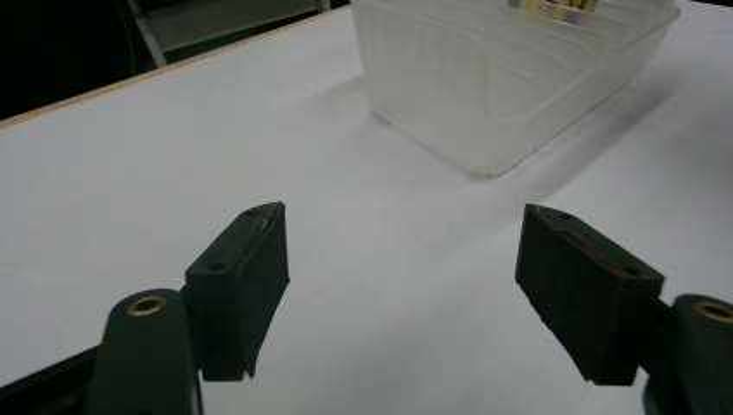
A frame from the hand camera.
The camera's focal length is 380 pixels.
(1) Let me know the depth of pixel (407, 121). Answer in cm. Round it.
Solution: 27cm
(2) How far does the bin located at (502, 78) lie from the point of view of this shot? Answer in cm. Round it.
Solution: 31cm
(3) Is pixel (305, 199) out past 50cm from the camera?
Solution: no
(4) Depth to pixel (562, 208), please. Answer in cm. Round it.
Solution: 23cm
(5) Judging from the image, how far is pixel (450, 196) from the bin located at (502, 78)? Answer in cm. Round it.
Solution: 14cm
